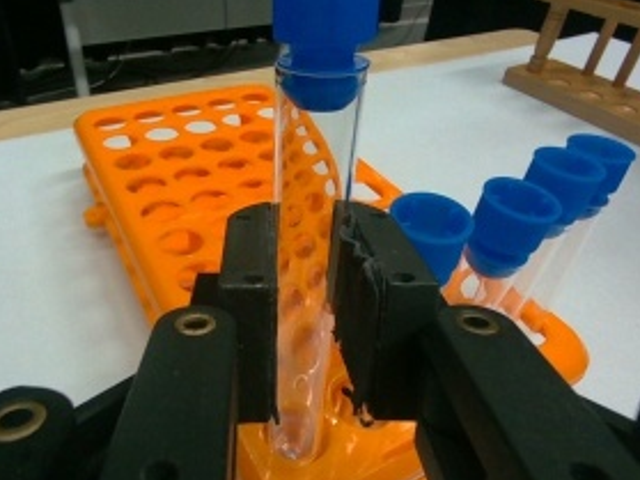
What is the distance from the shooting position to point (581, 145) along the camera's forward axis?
0.462 ft

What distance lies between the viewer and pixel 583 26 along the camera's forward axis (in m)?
1.111

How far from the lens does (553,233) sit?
0.436 ft

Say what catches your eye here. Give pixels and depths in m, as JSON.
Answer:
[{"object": "orange rack", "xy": [216, 180], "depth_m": 0.229}]

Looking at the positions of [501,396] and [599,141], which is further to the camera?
[599,141]

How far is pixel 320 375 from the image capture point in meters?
0.094

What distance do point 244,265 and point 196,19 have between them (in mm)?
1825

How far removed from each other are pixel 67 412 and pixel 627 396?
0.235m

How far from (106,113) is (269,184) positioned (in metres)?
0.114

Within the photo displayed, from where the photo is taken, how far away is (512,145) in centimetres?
39.6

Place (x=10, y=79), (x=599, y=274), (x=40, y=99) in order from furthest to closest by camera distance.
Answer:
(x=40, y=99) → (x=10, y=79) → (x=599, y=274)

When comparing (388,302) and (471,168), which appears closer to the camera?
(388,302)

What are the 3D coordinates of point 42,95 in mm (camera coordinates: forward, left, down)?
(1696, 1016, -531)

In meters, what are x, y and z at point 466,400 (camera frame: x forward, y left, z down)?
(0.064, -0.018, 0.020)

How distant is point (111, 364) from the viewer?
0.200m

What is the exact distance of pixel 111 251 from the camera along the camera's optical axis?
0.252 m

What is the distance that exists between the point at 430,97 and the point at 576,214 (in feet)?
1.133

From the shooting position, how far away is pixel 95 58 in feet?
6.293
